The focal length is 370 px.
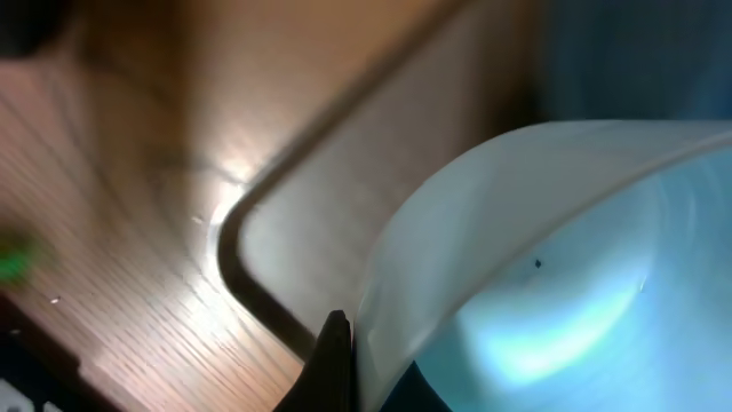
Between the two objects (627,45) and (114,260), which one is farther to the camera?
(114,260)

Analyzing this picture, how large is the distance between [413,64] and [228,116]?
0.116 metres

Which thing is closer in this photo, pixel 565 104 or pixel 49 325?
pixel 565 104

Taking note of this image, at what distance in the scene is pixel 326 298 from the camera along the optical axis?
0.250 meters

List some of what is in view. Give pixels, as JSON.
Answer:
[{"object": "pale blue bowl", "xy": [549, 263]}]

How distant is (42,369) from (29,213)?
11.6 centimetres

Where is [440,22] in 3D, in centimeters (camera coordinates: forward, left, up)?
(21.5, -4.6, 10.6)

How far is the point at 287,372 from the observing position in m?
0.267

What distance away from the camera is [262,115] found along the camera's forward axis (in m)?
0.227

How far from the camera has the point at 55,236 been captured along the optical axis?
24.5 centimetres

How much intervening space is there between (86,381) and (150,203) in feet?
0.487

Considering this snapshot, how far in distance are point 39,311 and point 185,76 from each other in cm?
19.6

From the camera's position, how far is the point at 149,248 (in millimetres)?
246

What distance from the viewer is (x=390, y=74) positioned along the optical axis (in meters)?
0.221

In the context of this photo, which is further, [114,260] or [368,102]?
[114,260]

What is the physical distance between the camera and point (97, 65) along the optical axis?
22.1 cm

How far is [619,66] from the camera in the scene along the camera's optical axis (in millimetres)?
219

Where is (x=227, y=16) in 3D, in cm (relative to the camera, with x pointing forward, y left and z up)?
(21.5, 7.9, 10.9)
